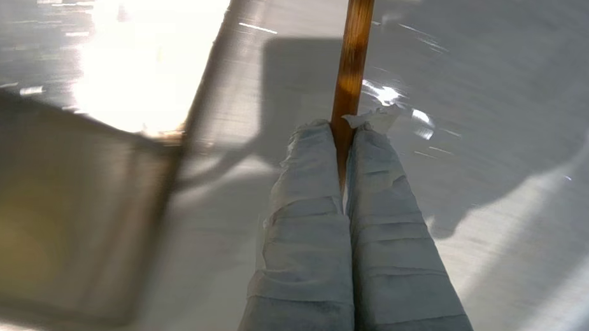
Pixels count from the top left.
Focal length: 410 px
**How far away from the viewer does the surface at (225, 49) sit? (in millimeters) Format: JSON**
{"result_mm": 165}

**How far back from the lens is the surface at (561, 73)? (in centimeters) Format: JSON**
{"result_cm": 17.1}

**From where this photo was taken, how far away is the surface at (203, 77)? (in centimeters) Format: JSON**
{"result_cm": 17.0}

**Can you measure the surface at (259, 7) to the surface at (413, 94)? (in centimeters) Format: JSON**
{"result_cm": 7.2}

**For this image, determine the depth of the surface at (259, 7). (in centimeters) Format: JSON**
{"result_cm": 15.9}

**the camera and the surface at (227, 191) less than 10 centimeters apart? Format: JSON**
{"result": false}

